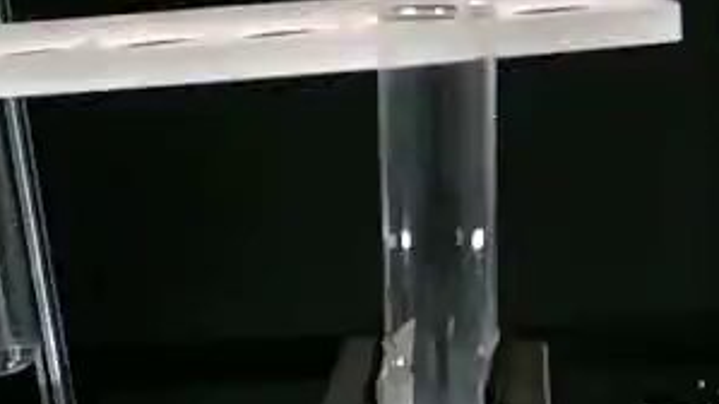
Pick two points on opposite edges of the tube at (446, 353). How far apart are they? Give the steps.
Actual size ≈ 1.6 cm
Edge pixels: (385, 353), (491, 353)
Size in pixels = 491 - 385 = 106 px
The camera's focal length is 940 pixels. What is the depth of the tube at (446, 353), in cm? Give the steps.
Depth = focal length * actual size / size in pixels = 940 * 1.6 / 106 = 14.2 cm
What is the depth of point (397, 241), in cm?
14.5
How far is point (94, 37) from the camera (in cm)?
17.7
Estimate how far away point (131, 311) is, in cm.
149.8
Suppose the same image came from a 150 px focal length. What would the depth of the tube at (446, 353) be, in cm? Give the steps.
Depth = focal length * actual size / size in pixels = 150 * 1.6 / 106 = 2.3 cm
